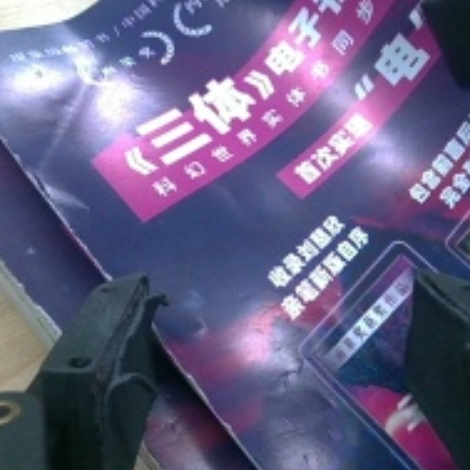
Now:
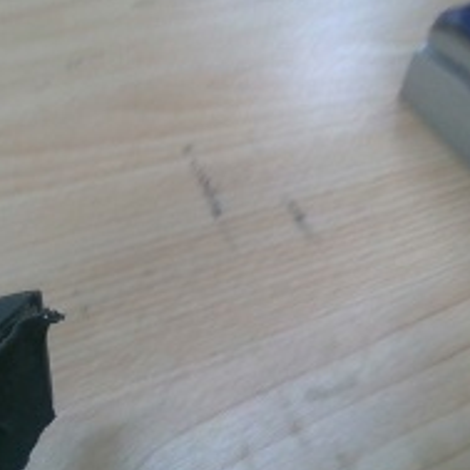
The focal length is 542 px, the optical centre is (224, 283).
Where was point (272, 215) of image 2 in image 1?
out of view
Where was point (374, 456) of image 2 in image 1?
out of view
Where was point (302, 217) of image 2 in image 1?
out of view
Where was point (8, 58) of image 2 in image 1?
out of view
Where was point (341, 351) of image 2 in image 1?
out of view
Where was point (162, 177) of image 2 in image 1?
out of view
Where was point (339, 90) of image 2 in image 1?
out of view
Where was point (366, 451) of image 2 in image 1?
out of view
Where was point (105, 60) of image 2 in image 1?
out of view
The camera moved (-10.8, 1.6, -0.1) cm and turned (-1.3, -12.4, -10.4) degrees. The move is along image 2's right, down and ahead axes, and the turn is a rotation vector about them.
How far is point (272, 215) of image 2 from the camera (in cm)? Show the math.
In image 1: out of view, so can't triangulate
Estimated depth ≈ 15.5 cm
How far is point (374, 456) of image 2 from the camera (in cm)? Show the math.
In image 1: out of view, so can't triangulate
Estimated depth ≈ 11.9 cm
